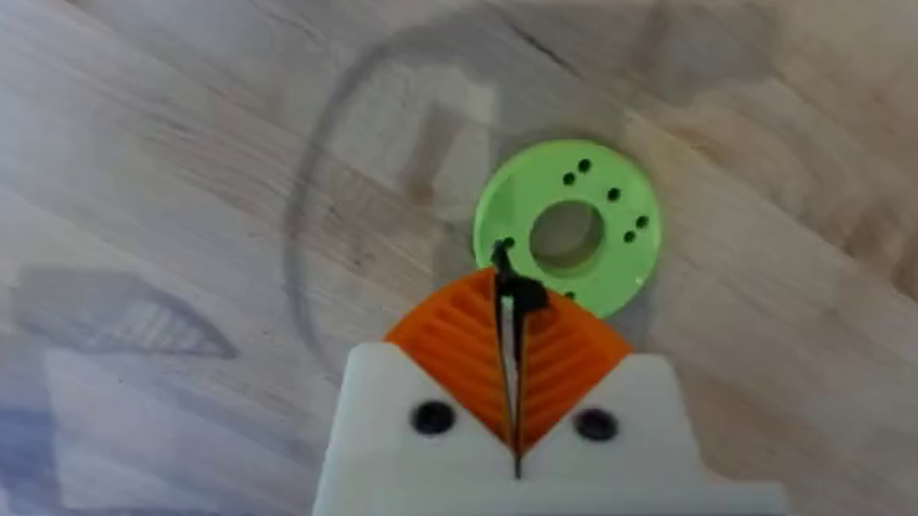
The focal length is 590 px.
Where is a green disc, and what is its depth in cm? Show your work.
Pixel: (567, 170)
Endpoints: (488, 183), (658, 255)
Size in pixels = √((658 - 488)² + (255 - 183)²) = 185 px
Real size ≈ 8.8 cm
Depth = focal length × real size / size in pixels = 590 × 8.8 / 185 = 28.1 cm
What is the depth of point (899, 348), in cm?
32.7
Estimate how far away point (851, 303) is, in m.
0.32
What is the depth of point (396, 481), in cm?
13.2
